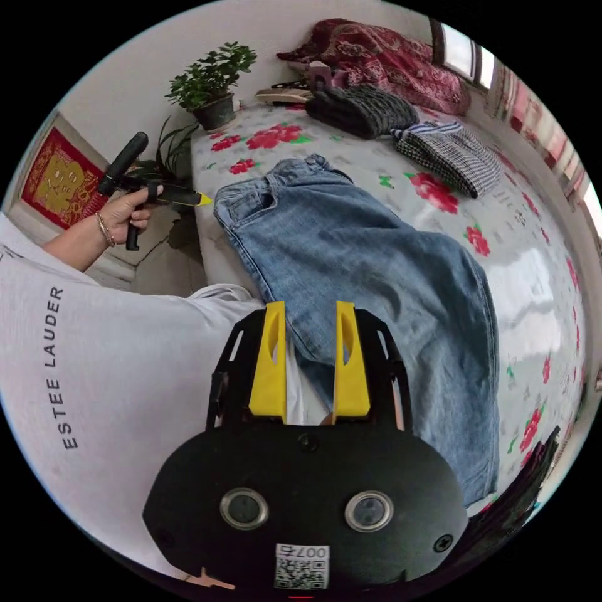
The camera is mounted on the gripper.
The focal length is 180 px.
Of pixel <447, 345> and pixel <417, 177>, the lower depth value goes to pixel <447, 345>.
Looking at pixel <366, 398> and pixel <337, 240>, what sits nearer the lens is pixel <366, 398>.
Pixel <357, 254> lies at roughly 27 centimeters from the camera.
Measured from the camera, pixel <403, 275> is 26 centimeters away.
